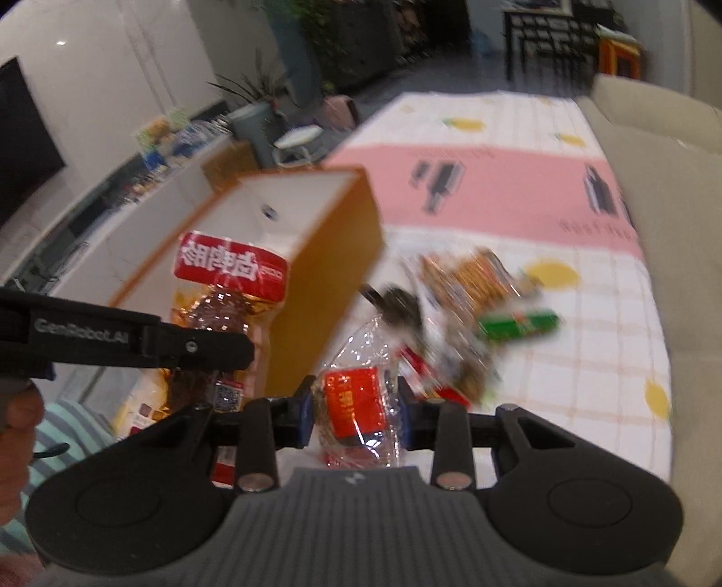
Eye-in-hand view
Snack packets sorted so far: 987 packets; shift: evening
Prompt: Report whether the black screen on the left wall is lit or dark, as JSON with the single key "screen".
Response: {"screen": "dark"}

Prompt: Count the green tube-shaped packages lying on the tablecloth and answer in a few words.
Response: one green package

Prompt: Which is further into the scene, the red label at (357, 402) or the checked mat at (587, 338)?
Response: the checked mat

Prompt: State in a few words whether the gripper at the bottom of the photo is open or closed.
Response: partly open, around a packet

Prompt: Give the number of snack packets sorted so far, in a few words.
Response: 987 packets

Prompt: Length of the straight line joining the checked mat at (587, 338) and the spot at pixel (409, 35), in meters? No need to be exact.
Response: 5.2m

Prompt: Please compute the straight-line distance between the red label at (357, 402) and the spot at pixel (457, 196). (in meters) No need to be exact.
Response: 0.4m

